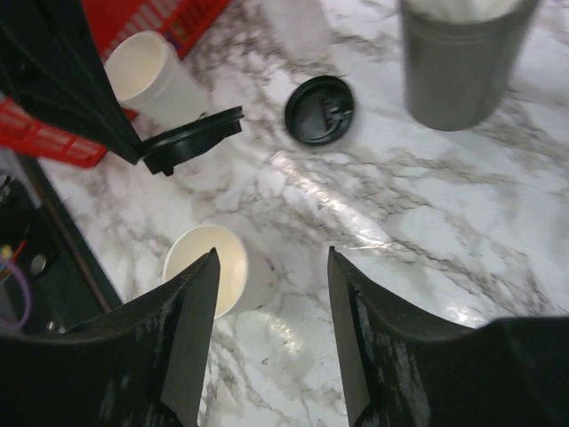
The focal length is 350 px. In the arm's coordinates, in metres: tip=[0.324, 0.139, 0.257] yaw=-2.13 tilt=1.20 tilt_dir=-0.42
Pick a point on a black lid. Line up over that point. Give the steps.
Black lid: pixel (318, 111)
Where the gripper would land: (355, 299)
Error right in the picture ≈ -0.028 m
Error up in the picture ≈ 0.224 m
Picture right, in the arm's axes = (cos(yaw), sin(yaw)) = (cos(-2.13), sin(-2.13)) = (-0.531, -0.848)
Picture up, in the arm's axes = (-sin(yaw), cos(yaw)) = (0.848, -0.531)
Move = error right × picture right + error up × picture up = -0.028 × (-0.531, -0.848) + 0.224 × (0.848, -0.531) = (0.205, -0.095) m
Target = tip + move = (0.324, 0.139) + (0.205, -0.095) = (0.529, 0.044) m
Distance to move = √(0.205² + (-0.095)²) = 0.226 m
Lined up already (within 0.02 m)? 0.226 ≥ 0.02, so no
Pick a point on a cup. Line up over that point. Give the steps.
Cup: pixel (247, 279)
Where the gripper would land: (355, 299)
Error right in the picture ≈ -0.077 m
Error up in the picture ≈ 0.012 m
Picture right, in the arm's axes = (cos(yaw), sin(yaw)) = (cos(-2.13), sin(-2.13)) = (-0.531, -0.848)
Picture up, in the arm's axes = (-sin(yaw), cos(yaw)) = (0.848, -0.531)
Move = error right × picture right + error up × picture up = -0.077 × (-0.531, -0.848) + 0.012 × (0.848, -0.531) = (0.051, 0.059) m
Target = tip + move = (0.324, 0.139) + (0.051, 0.059) = (0.375, 0.198) m
Distance to move = √(0.051² + 0.059²) = 0.078 m
Lined up already (within 0.02 m)? 0.078 ≥ 0.02, so no
